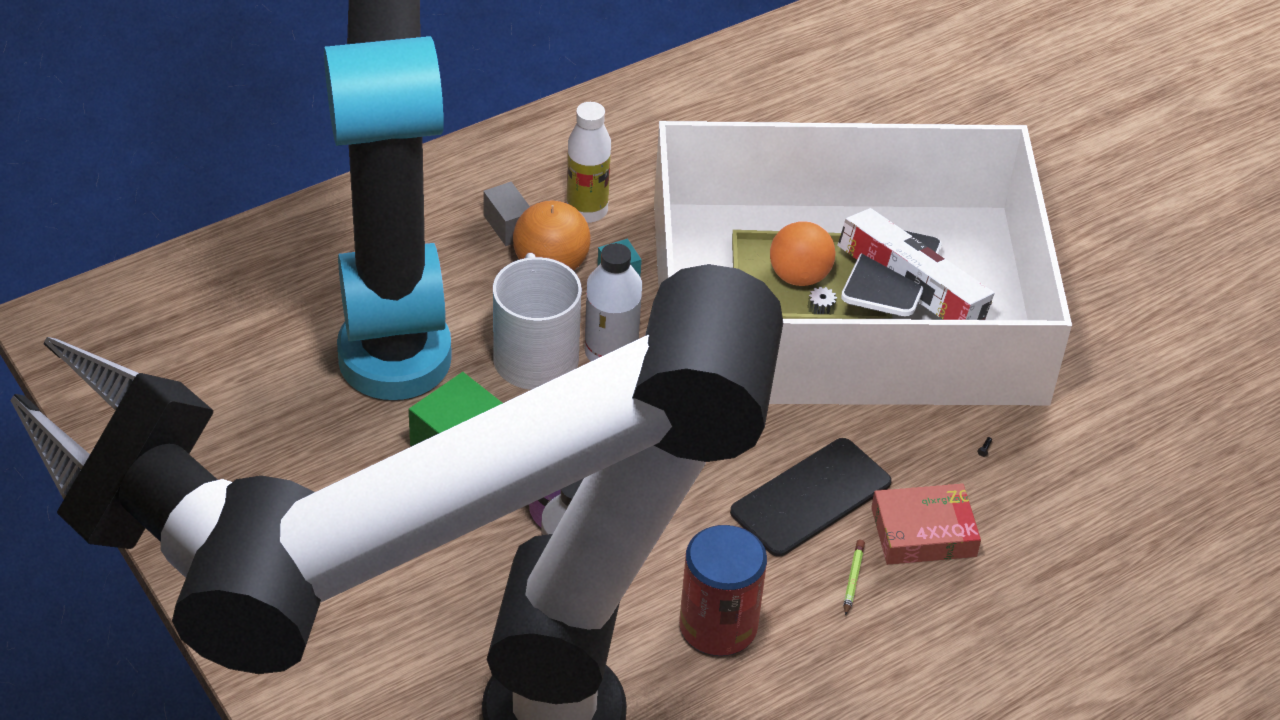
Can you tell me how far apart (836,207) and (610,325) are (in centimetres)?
36.3

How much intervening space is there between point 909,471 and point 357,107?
0.675m

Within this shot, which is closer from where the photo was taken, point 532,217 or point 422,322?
point 422,322

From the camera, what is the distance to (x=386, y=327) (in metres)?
2.209

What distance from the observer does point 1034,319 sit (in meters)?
2.356

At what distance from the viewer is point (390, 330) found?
2.216 metres

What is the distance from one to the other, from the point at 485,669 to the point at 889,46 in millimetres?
1025

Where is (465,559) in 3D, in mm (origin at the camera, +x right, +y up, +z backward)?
(-167, -191, -2139)

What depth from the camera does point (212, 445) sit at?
2.222 metres

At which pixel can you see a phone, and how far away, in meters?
(810, 496), 2.201 meters

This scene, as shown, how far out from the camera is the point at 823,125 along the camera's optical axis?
7.906 ft

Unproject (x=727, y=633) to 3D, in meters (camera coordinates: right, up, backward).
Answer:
(0.080, -0.251, -2.046)

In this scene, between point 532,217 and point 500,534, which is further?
point 532,217

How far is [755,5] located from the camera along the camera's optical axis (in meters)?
3.832

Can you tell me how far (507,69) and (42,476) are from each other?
3.543 feet

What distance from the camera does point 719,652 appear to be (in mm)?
2067

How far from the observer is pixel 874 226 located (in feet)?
7.857
